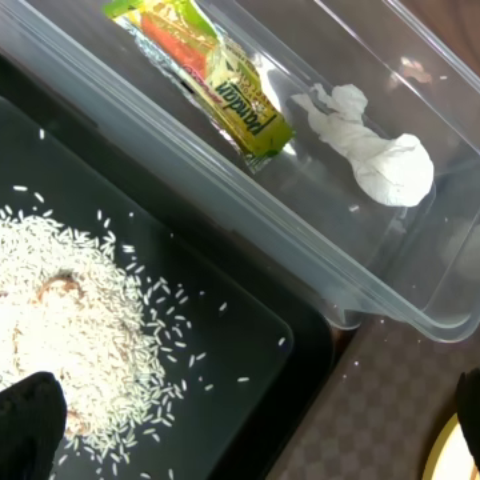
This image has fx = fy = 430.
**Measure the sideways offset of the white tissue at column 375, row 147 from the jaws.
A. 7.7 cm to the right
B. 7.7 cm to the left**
A

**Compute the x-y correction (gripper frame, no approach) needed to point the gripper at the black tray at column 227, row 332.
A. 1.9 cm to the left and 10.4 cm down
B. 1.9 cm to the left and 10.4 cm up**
A

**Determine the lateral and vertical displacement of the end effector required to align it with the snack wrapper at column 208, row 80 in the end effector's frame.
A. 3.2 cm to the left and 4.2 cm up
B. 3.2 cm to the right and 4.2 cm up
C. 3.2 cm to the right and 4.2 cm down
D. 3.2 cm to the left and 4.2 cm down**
A

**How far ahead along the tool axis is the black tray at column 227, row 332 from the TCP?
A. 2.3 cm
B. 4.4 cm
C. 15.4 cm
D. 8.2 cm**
C

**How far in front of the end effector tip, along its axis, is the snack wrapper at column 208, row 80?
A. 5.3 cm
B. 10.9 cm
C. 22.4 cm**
C

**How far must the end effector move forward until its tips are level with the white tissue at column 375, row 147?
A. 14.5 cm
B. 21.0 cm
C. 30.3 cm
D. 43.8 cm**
B

